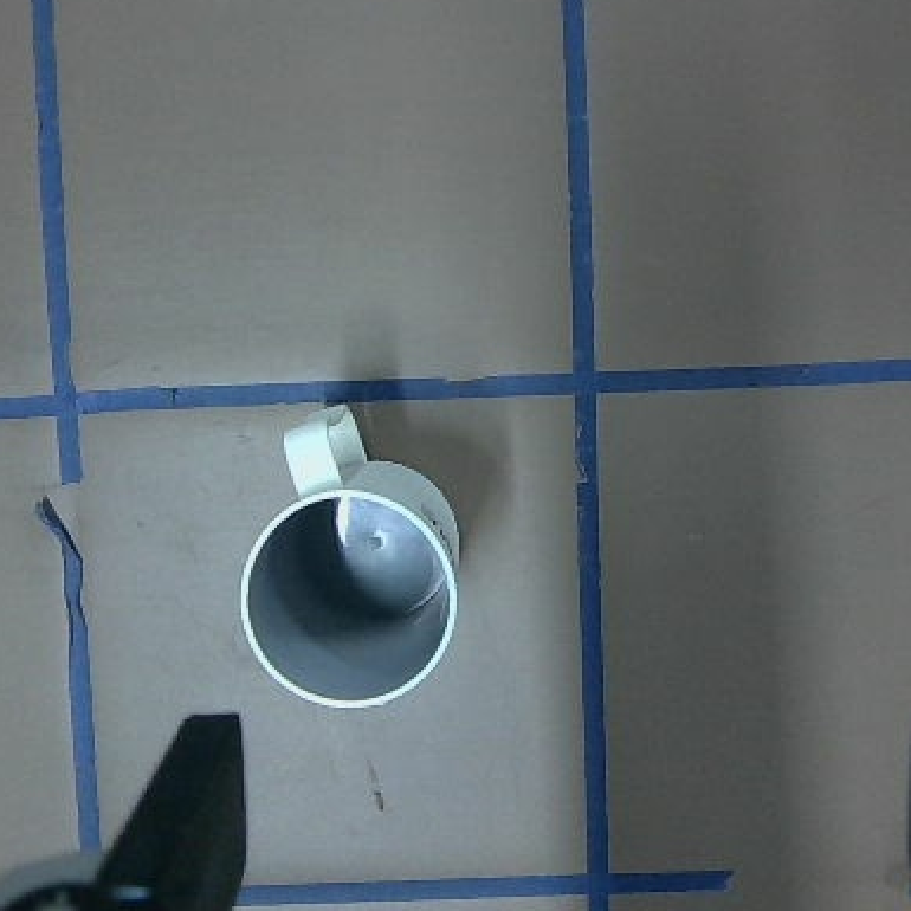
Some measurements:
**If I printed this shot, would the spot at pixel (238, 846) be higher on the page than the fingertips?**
no

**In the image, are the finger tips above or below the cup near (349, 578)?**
below

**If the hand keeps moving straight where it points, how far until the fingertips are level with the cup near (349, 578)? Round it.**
34 cm

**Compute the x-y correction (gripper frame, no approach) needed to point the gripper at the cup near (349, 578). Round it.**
8 cm to the left; 9 cm down

